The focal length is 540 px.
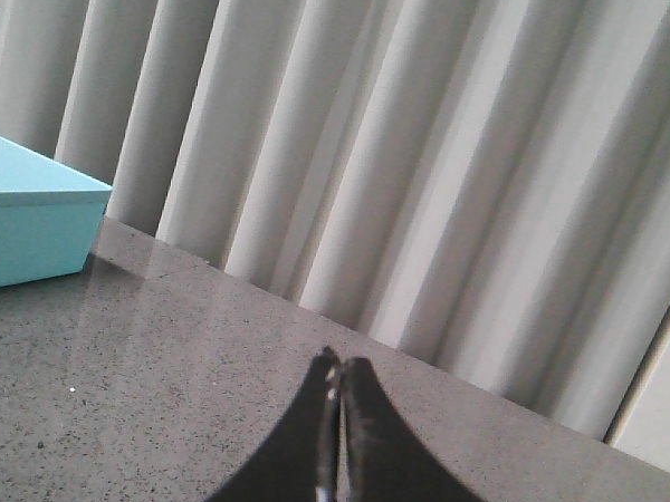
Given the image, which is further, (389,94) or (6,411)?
(389,94)

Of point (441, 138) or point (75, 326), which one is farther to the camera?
point (441, 138)

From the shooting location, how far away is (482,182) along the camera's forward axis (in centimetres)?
66.1

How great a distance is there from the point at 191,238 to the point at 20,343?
36.2 centimetres

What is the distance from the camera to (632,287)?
63.1 cm

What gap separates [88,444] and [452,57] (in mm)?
560

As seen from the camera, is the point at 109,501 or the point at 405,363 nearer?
the point at 109,501

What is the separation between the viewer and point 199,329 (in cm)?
58.3

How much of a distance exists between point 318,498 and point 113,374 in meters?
0.439

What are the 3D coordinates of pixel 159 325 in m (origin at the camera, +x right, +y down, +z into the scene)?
(-0.179, 0.076, 0.565)

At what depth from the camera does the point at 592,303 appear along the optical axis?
665mm

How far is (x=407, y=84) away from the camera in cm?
66.2

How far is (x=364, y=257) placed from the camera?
2.385 feet

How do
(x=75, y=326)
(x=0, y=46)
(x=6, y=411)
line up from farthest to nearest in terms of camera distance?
(x=0, y=46)
(x=75, y=326)
(x=6, y=411)

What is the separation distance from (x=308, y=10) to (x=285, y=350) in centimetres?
41.7

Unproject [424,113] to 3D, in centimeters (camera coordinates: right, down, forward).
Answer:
(11.2, -17.2, 68.0)

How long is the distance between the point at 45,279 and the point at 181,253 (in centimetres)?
22.7

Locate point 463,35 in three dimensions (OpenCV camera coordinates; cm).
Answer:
(15.5, -26.0, 65.7)

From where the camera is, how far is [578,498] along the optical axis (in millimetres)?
510

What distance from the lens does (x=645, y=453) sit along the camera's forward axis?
0.633 metres

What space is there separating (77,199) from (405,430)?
0.550 metres

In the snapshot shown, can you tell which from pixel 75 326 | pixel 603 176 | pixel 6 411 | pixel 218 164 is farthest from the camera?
pixel 218 164

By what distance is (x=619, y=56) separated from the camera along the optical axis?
1.953ft
